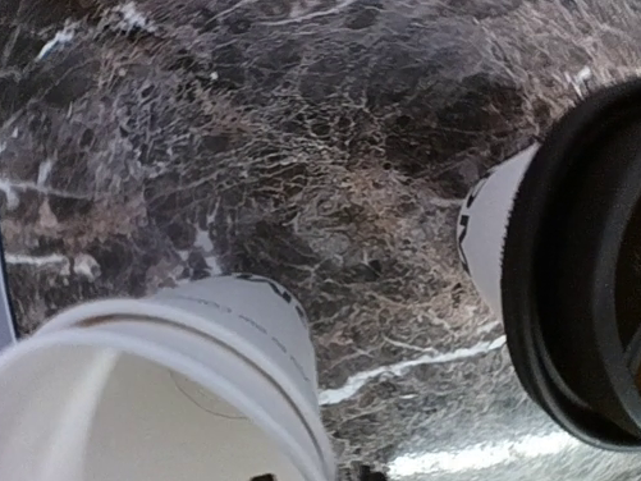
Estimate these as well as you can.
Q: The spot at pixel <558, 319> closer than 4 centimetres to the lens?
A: no
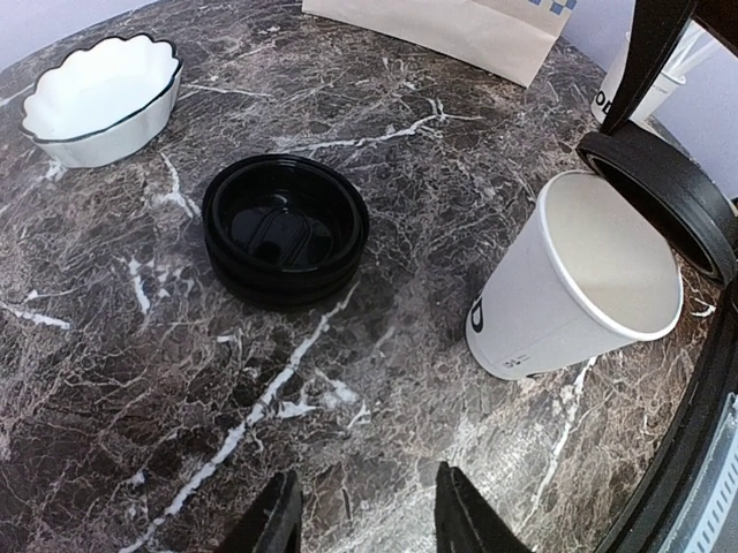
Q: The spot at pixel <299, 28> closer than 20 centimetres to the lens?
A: no
